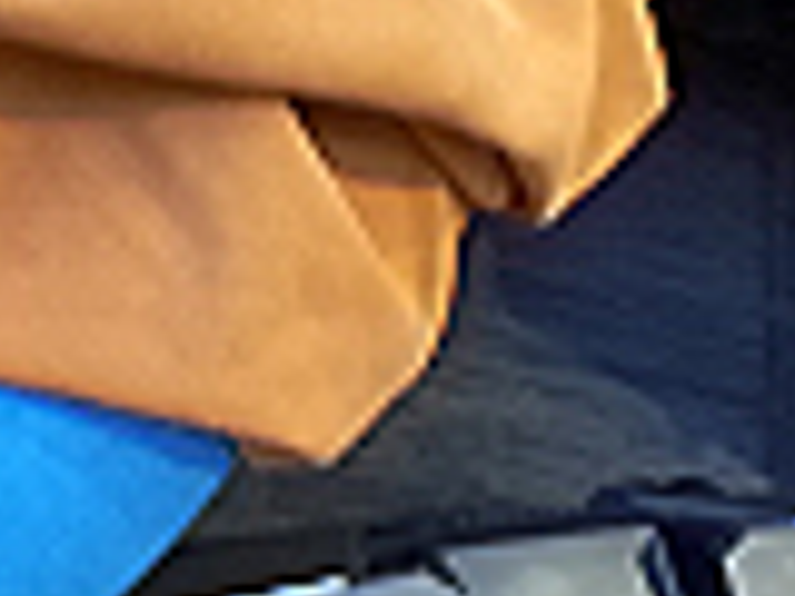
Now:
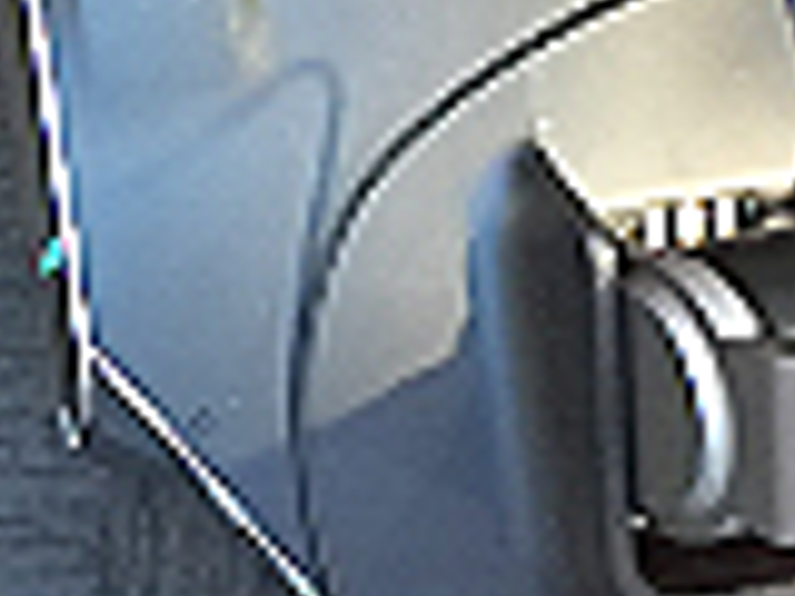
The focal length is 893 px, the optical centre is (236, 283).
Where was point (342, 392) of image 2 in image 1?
out of view
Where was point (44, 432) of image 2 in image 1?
out of view
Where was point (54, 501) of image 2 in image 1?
out of view
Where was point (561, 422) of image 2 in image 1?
out of view
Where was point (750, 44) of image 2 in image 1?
out of view
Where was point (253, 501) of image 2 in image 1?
out of view
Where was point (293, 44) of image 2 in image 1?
out of view
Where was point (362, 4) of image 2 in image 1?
out of view
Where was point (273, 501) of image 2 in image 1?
out of view
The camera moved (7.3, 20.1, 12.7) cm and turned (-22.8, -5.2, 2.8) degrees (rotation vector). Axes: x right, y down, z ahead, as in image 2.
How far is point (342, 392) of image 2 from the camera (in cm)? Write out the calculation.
Same point in image 1: out of view, so can't triangulate
Depth by eye ≈ 41.0 cm
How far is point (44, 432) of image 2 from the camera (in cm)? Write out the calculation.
Same point in image 1: out of view, so can't triangulate
Depth by eye ≈ 69.3 cm
